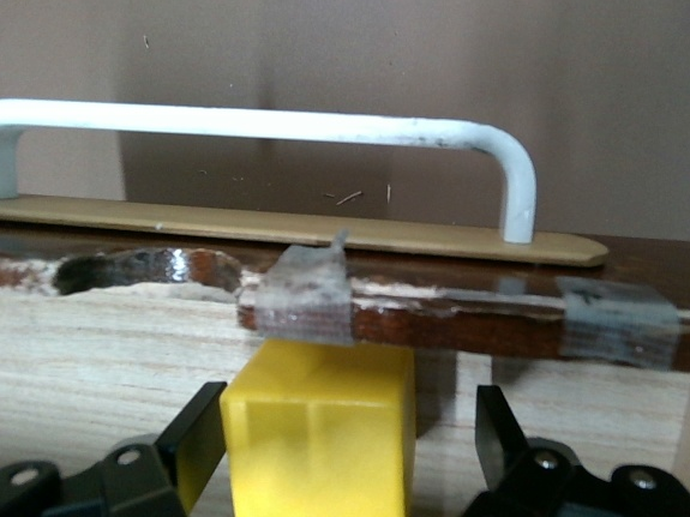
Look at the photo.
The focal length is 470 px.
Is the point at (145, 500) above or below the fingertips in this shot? below
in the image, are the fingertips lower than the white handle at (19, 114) yes
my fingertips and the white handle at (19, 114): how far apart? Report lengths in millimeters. around 136 mm
